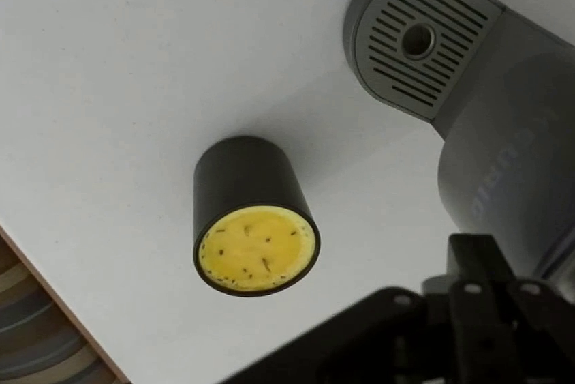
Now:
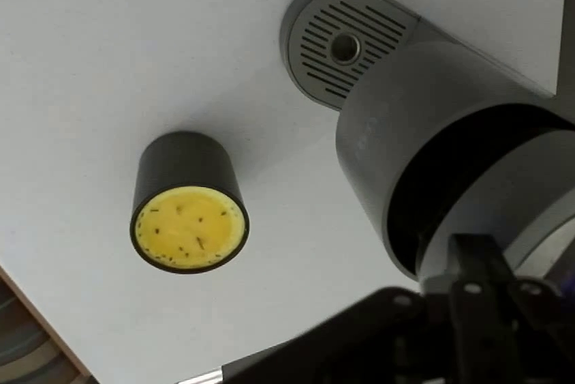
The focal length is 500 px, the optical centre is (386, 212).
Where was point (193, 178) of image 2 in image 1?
[261, 195]
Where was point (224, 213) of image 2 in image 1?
[294, 233]
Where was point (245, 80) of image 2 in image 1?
[311, 80]
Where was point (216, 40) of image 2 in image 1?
[283, 36]
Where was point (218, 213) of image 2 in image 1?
[288, 233]
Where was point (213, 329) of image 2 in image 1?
[258, 337]
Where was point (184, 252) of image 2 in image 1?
[248, 273]
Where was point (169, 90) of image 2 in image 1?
[229, 91]
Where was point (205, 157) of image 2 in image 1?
[268, 167]
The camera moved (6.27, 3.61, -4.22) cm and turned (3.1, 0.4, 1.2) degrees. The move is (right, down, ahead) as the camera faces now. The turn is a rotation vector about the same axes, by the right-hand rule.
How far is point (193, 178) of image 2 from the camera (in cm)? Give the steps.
In image 1: (261, 195)
Lens distortion: small
Corrected for the turn = (261, 195) rotated by (-3.1, -0.4, -1.2) degrees = (257, 225)
Disparity in x = 257 - 193 = 64 px
Pixels from centre = 257 - 386 = -129 px
Depth = (focal length * move right - pixels from centre * move ahead) / disparity = (500 * 6.27 - (-129) * (-4.22)) / 64 = (3135 - 544.38) / 64 = 2590.62 / 64 = 40.5 cm
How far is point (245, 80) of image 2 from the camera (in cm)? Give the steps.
In image 1: (311, 80)
Lens distortion: small
Corrected for the turn = (311, 80) rotated by (-3.1, -0.4, -1.2) degrees = (306, 110)
Disparity in x = 306 - 245 = 61 px
Pixels from centre = 306 - 386 = -80 px
Depth = (focal length * move right - pixels from centre * move ahead) / disparity = (500 * 6.27 - (-80) * (-4.22)) / 61 = (3135 - 337.6) / 61 = 2797.4 / 61 = 45.9 cm
